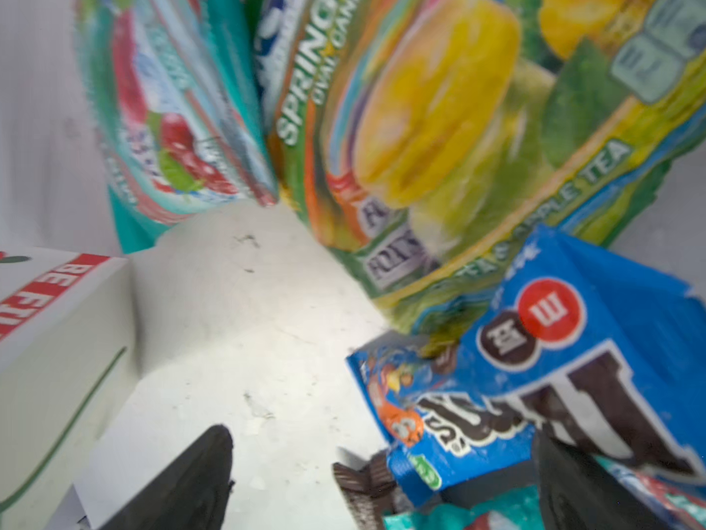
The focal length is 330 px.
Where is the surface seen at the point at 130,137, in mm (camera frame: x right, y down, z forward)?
(-90, -49, 140)

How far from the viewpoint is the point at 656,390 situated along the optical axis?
58mm

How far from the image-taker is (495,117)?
0.075 metres

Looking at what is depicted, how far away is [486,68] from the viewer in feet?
0.242

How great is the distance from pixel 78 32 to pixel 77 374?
0.172 m

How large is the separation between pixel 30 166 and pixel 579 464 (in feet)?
1.462

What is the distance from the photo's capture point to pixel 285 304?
0.594 ft

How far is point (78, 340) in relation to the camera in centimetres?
21.3

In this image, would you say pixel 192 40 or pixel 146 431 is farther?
pixel 146 431

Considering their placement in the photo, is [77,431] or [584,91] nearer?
[584,91]

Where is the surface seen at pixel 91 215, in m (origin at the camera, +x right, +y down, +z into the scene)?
(-0.209, -0.038, 0.282)

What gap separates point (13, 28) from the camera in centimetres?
27.5

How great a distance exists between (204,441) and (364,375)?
73 mm

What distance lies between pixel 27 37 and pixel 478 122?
359 mm

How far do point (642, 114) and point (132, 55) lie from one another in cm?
15.7

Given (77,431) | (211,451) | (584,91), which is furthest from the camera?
(77,431)

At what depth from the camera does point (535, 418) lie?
7.4cm

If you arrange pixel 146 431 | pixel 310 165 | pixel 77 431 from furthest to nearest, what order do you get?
pixel 146 431
pixel 77 431
pixel 310 165

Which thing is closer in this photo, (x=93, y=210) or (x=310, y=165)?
(x=310, y=165)

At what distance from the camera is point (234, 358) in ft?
0.722

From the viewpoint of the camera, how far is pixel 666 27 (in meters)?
0.058

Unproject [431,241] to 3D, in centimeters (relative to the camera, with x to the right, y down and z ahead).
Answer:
(2.2, -0.6, 9.3)

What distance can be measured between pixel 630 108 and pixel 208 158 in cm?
12.3
